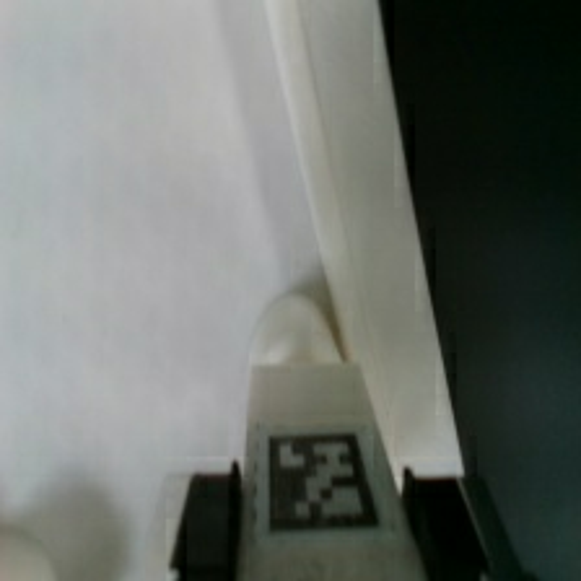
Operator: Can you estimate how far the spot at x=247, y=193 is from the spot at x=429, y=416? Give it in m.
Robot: 0.075 meters
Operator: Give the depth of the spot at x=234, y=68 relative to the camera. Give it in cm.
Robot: 13.7 centimeters
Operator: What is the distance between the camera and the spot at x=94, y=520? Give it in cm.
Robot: 15.2 centimeters
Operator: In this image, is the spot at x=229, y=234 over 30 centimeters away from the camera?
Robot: no
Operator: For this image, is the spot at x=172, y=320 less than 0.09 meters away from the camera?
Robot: no
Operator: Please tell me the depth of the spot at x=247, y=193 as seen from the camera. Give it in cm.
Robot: 14.3 centimeters
